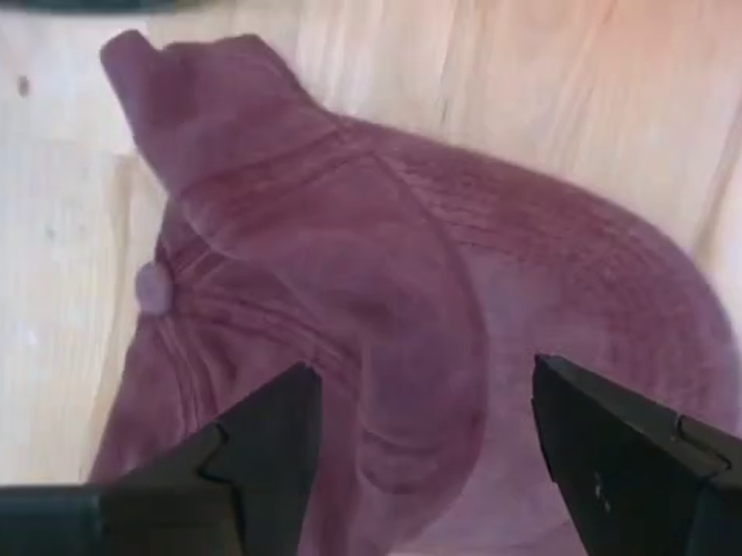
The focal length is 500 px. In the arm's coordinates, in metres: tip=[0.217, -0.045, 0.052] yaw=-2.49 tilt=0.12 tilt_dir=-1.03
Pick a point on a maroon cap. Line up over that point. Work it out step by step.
Maroon cap: pixel (404, 309)
Going straight down, the gripper lands at: (405, 301)
Error right in the picture ~ 0.000 m
Error up in the picture ~ -0.002 m
Picture right, in the arm's axes = (cos(yaw), sin(yaw)) = (cos(-2.49), sin(-2.49)) = (-0.795, -0.606)
Picture up, in the arm's axes = (-sin(yaw), cos(yaw)) = (0.606, -0.795)
Move = error right * picture right + error up * picture up = 0.000 * (-0.795, -0.606) + (-0.002) * (0.606, -0.795) = (-0.001, 0.002) m
Goal = tip + move = (0.217, -0.045) + (-0.001, 0.002) = (0.216, -0.043) m
Distance to move = sqrt((-0.001)**2 + 0.002**2) = 0.002 m
Lined up to begin with (within 0.02 m)? 0.002 < 0.02, so yes
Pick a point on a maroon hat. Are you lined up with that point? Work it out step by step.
Maroon hat: pixel (418, 340)
Going straight down, the gripper lands at: (405, 301)
Error right in the picture ~ 0.005 m
Error up in the picture ~ -0.014 m
Picture right, in the arm's axes = (cos(yaw), sin(yaw)) = (cos(-2.49), sin(-2.49)) = (-0.795, -0.606)
Picture up, in the arm's axes = (-sin(yaw), cos(yaw)) = (0.606, -0.795)
Move = error right * picture right + error up * picture up = 0.005 * (-0.795, -0.606) + (-0.014) * (0.606, -0.795) = (-0.012, 0.008) m
Goal = tip + move = (0.217, -0.045) + (-0.012, 0.008) = (0.205, -0.037) m
Distance to move = sqrt((-0.012)**2 + 0.008**2) = 0.014 m
Lined up (within 0.02 m)? 0.014 < 0.02, so yes
